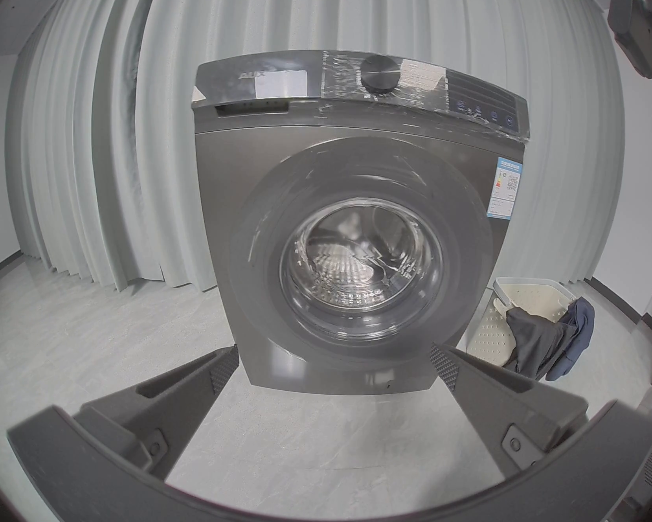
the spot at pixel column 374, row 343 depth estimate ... 43.8 cm
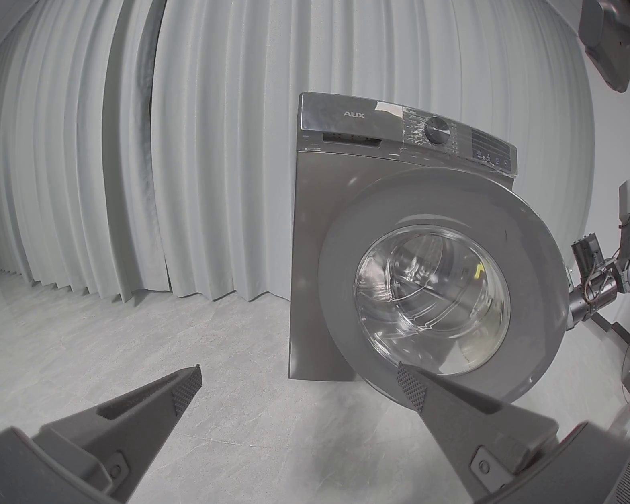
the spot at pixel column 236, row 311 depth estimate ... 100.1 cm
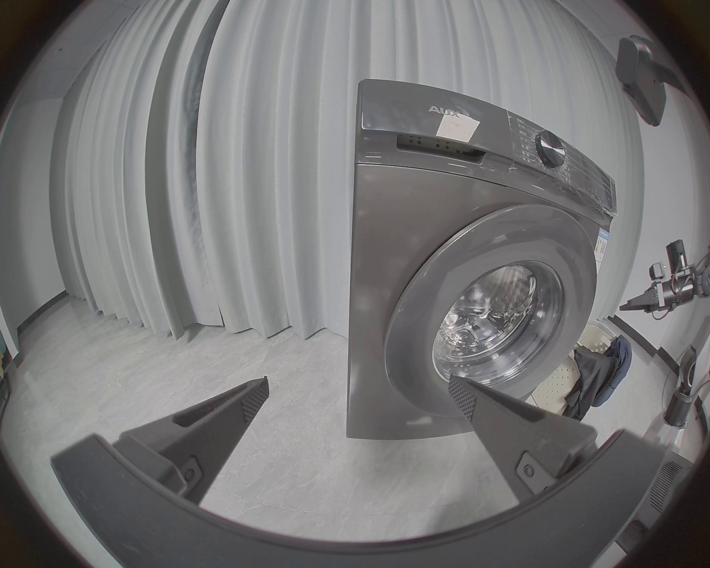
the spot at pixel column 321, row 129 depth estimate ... 62.4 cm
